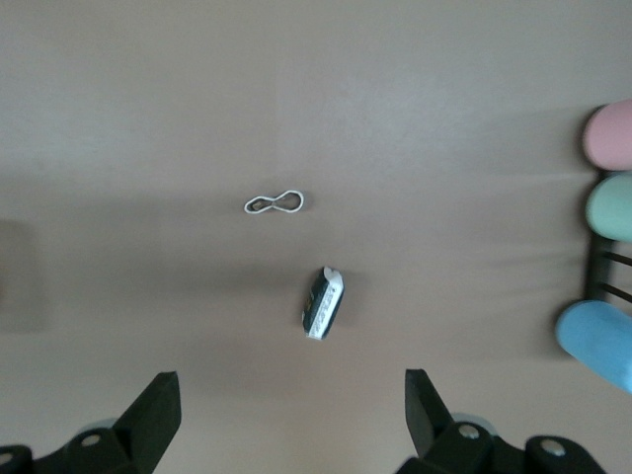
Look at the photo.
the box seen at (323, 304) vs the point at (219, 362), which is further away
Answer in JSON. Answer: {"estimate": "point at (219, 362)"}
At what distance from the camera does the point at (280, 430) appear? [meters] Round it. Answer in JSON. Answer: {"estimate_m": 0.54}
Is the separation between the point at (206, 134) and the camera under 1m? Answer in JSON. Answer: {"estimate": true}
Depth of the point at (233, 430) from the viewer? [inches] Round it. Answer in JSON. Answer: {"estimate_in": 21}
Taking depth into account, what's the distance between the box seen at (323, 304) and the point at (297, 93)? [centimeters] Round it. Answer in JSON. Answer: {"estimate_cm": 25}
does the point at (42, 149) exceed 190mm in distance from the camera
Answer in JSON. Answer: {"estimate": true}
